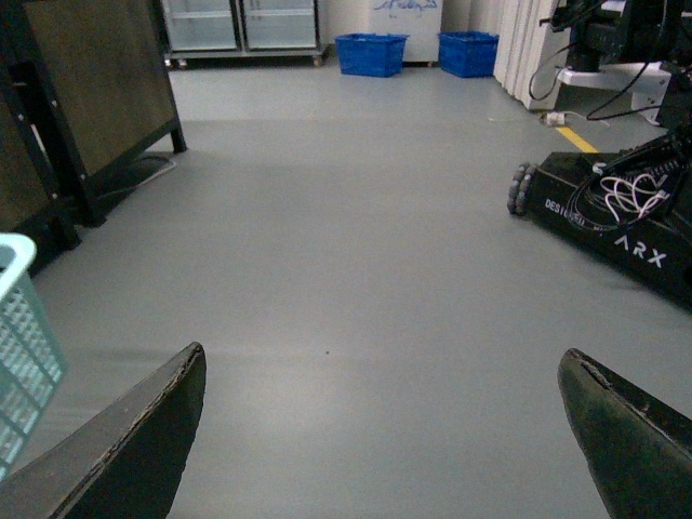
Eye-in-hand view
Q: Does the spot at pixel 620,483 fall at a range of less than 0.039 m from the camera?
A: nope
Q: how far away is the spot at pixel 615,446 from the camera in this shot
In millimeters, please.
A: 81 mm
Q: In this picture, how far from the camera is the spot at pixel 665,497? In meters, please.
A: 0.071 m
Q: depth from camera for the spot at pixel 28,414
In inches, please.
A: 18.1 in
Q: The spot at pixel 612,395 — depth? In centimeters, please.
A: 8.1 cm
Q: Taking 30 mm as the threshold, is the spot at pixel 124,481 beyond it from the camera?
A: yep
